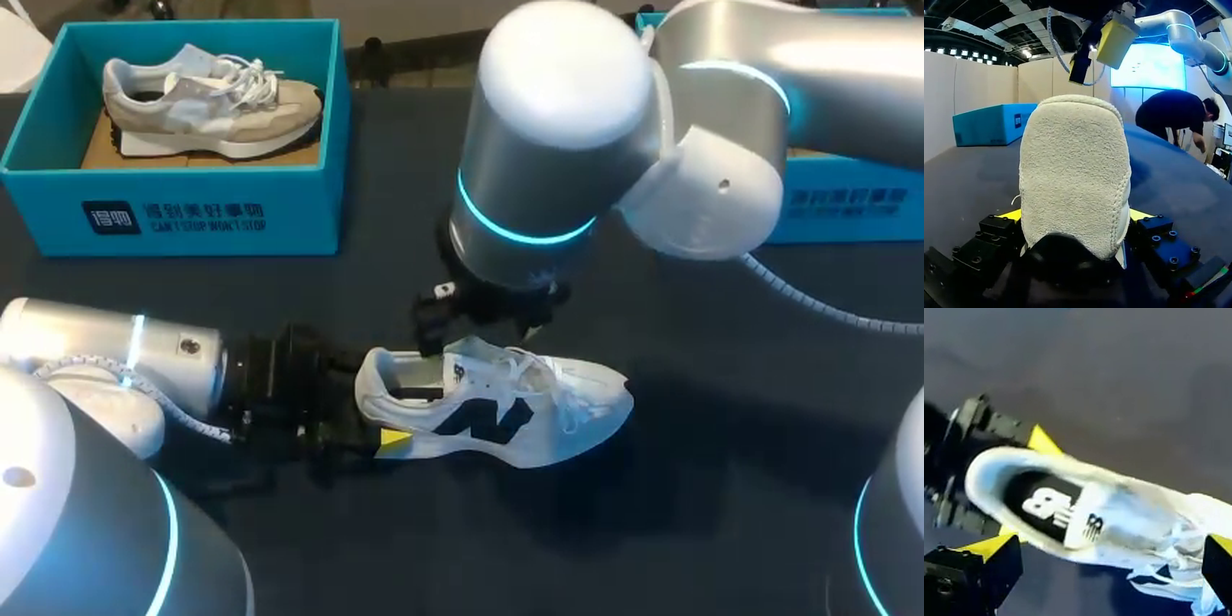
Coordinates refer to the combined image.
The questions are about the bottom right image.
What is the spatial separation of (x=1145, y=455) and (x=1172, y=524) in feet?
0.372

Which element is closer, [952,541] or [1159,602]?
[1159,602]

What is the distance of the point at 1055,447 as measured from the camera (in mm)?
239

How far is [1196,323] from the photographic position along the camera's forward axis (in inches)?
11.30

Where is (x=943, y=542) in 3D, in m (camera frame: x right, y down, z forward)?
(-0.178, 0.107, 0.292)

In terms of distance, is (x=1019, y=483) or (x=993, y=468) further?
(x=1019, y=483)

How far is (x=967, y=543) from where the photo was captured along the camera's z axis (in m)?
0.285

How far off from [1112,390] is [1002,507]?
18.0cm

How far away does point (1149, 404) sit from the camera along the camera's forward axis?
27.7 centimetres

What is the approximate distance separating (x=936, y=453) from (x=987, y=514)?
7.2 cm

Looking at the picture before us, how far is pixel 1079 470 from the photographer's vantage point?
8.12 inches

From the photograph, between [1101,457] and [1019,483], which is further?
[1101,457]

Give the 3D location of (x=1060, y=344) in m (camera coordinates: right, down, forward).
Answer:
(-0.027, -0.154, 0.313)

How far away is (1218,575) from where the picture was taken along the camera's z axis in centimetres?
8.7

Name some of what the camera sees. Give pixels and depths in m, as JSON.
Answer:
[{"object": "insole", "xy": [1054, 508], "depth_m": 0.234}]

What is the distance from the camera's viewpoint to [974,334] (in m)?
0.347

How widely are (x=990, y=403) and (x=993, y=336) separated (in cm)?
11.4

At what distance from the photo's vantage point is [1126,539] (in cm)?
17.1
